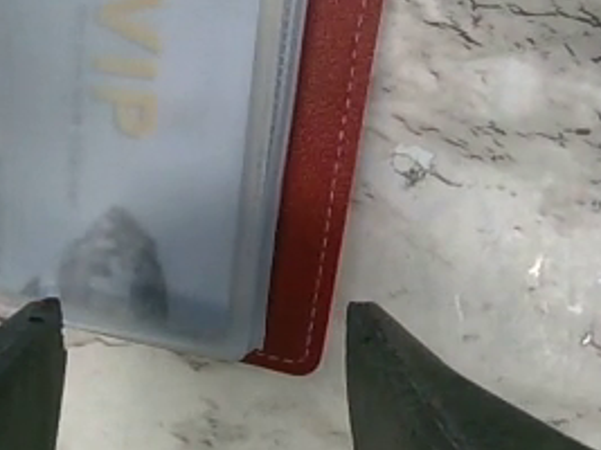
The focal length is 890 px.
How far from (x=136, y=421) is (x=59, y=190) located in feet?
0.19

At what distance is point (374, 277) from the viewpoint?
17.6 centimetres

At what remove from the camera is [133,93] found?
0.16m

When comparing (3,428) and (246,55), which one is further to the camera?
(246,55)

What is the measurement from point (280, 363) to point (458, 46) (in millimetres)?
72

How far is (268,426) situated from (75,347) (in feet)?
0.15

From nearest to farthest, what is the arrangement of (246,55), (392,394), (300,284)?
(392,394)
(246,55)
(300,284)

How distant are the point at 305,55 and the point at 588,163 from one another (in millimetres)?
56

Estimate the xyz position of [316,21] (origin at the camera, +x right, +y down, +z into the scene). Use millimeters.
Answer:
(3, -37, 162)

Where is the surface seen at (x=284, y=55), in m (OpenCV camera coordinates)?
(-0.003, -0.031, 0.161)

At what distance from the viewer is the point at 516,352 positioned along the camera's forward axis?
0.18 meters

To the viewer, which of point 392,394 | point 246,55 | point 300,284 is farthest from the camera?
point 300,284

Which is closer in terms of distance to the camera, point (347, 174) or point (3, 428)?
point (3, 428)

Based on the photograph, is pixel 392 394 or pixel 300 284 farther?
pixel 300 284

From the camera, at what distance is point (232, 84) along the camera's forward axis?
15.6cm

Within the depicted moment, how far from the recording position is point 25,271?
0.561ft

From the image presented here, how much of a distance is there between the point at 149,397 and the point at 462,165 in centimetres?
8.2

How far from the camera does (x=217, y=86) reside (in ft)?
0.51

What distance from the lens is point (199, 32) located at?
0.15 m

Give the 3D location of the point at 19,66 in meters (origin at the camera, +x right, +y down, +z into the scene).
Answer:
(-0.052, -0.029, 0.158)

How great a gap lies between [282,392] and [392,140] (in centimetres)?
5.8

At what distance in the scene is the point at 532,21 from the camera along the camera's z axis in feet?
0.52

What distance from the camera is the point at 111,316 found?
17.2cm
